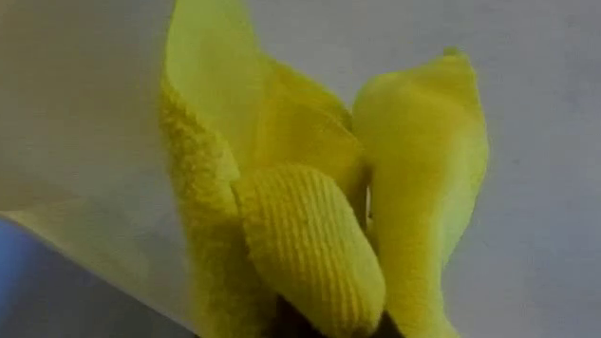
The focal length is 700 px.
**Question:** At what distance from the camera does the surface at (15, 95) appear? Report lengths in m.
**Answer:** 0.565

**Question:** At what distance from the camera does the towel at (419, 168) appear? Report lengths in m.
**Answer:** 0.181

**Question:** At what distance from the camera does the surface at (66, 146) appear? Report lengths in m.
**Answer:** 0.565

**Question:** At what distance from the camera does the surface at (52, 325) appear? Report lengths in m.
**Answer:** 0.562

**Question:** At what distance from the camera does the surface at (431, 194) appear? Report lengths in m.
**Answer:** 0.177

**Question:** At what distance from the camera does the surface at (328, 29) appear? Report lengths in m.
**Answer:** 0.546

